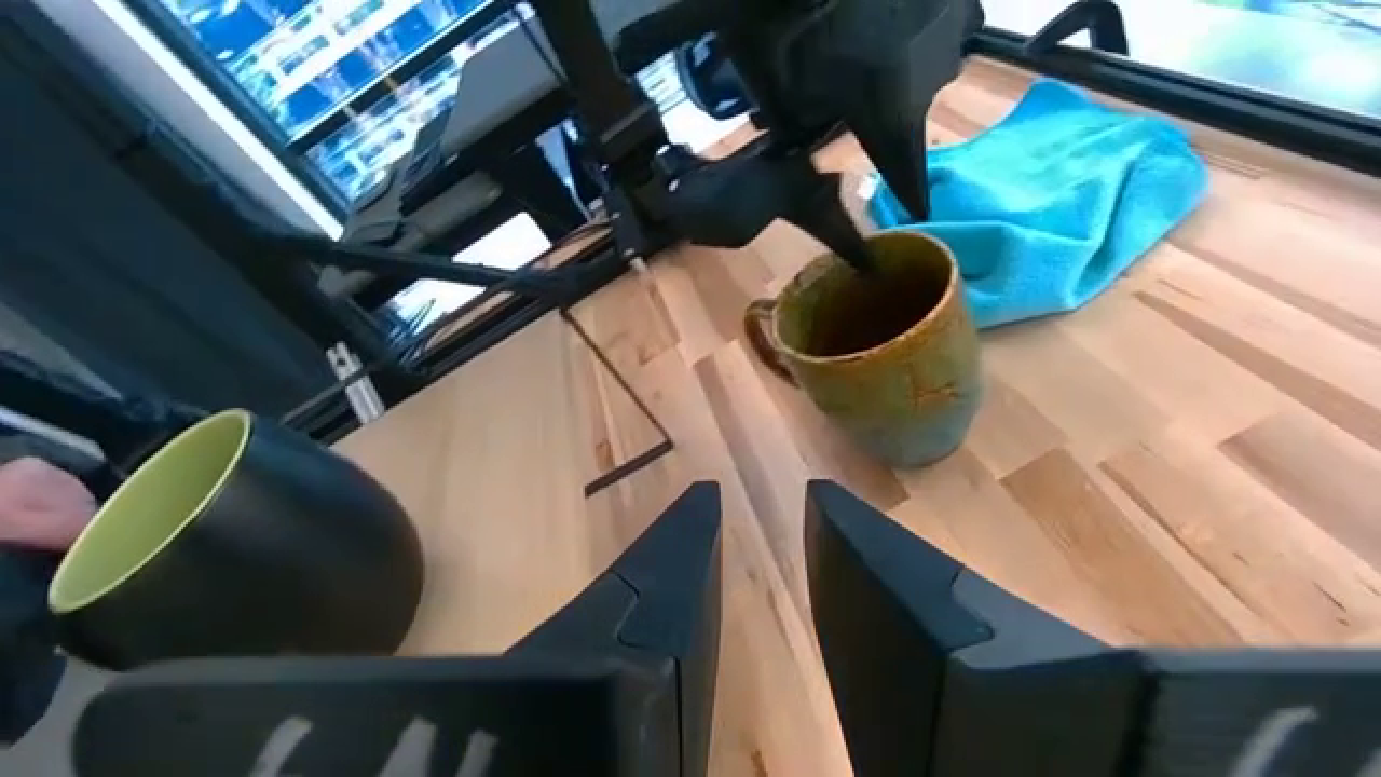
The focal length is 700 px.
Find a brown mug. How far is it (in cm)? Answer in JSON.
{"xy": [846, 314], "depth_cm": 41.2}
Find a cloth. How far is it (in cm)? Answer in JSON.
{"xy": [1062, 193], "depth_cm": 46.6}
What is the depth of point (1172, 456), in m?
0.348
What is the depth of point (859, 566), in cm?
7.9
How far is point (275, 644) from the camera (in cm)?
24.7
